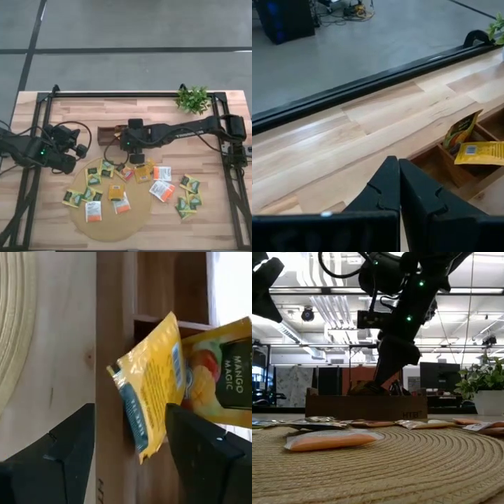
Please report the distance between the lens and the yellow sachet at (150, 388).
about 4.8 inches
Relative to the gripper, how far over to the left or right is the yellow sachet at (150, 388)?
right 0.3 inches
